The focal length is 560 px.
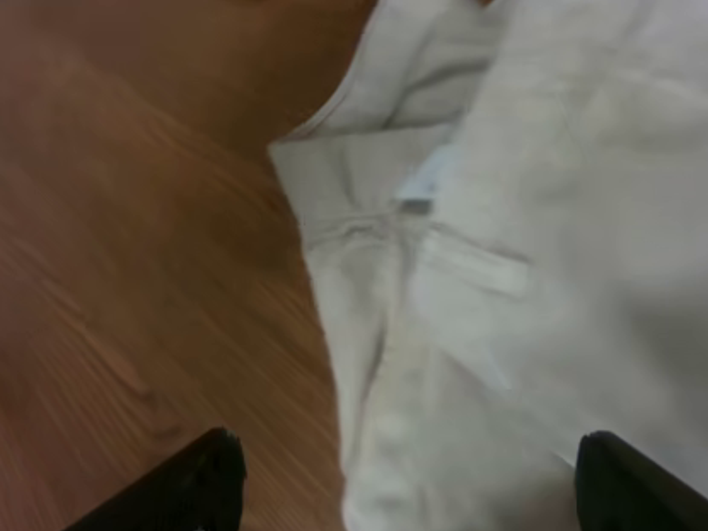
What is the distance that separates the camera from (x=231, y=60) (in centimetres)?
38.8

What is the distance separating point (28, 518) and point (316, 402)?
10.85 inches

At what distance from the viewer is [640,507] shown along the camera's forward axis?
0.07m

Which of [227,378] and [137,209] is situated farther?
[137,209]

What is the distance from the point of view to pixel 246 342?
0.33 m

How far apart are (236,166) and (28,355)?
9.88 inches

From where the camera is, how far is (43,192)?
0.51 meters

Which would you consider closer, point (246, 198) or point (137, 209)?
point (246, 198)

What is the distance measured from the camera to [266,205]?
1.115ft

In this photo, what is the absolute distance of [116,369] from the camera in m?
0.40

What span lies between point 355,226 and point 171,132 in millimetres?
205

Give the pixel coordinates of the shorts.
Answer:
(686, 260)

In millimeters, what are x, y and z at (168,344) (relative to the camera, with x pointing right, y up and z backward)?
(-118, -50, -370)

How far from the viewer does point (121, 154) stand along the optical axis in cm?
44.4

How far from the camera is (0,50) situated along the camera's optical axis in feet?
2.03

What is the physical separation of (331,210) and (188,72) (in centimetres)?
20.7

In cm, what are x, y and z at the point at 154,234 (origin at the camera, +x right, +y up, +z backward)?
(-13.8, 2.2, -40.0)

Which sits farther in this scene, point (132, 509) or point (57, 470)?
point (57, 470)
